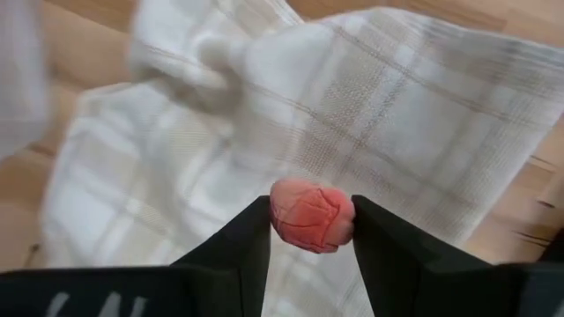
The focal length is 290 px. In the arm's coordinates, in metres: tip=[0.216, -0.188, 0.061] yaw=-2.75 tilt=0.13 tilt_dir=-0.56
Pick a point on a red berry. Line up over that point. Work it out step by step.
Red berry: pixel (310, 216)
Going straight down, the gripper lands at: (315, 207)
Error right in the image ≈ -0.002 m
Error up in the image ≈ 0.003 m
Image right, in the arm's axes = (cos(yaw), sin(yaw)) = (cos(-2.75), sin(-2.75)) = (-0.924, -0.382)
Image up, in the arm's axes = (-sin(yaw), cos(yaw)) = (0.382, -0.924)
Move = error right · image right + error up · image up = -0.002 · (-0.924, -0.382) + 0.003 · (0.382, -0.924) = (0.003, -0.002) m
Target = tip + move = (0.216, -0.188) + (0.003, -0.002) = (0.219, -0.190) m
Length of the move = √(0.003² + (-0.002)²) = 0.004 m
Already lined up (within 0.02 m)? 0.004 < 0.02, so yes
